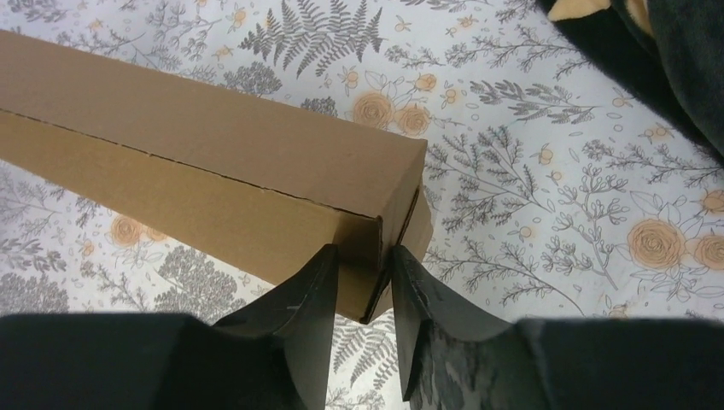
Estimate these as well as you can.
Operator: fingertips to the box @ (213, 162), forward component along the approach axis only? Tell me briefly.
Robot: About 2.6 centimetres along the axis.
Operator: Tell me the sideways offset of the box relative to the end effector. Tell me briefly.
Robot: My estimate is 5.9 centimetres to the left.
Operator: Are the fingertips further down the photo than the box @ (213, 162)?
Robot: Yes.
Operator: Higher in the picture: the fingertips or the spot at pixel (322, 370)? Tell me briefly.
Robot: In the picture, the fingertips appear higher than the spot at pixel (322, 370).
